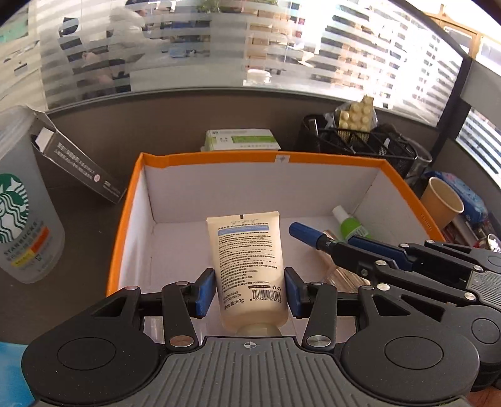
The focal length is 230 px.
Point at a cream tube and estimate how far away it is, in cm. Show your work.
Position in the image: (246, 246)
Edges: (216, 279), (283, 272)
Size in the image = √((283 - 216)² + (279 - 272)²) = 67 px
Real size ≈ 4.0 cm
Depth = focal length × real size / size in the image = 230 × 4.0 / 67 = 13.7 cm
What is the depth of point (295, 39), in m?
0.245
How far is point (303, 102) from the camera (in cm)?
31.4
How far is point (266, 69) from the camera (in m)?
0.272
